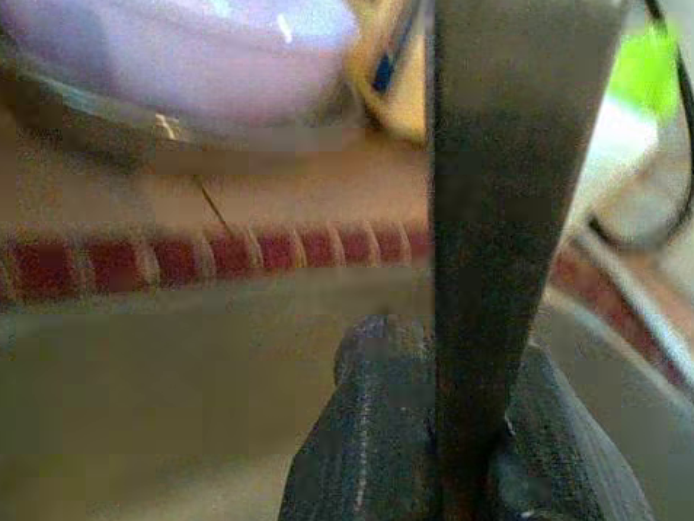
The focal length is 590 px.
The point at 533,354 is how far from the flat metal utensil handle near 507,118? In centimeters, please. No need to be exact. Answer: 4 centimeters
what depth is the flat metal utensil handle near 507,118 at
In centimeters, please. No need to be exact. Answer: 4 centimeters
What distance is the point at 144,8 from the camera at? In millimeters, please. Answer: 181 millimeters
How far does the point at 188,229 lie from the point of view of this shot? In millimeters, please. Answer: 207 millimeters
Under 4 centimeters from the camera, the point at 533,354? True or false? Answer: false
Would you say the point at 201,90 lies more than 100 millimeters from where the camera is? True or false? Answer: true
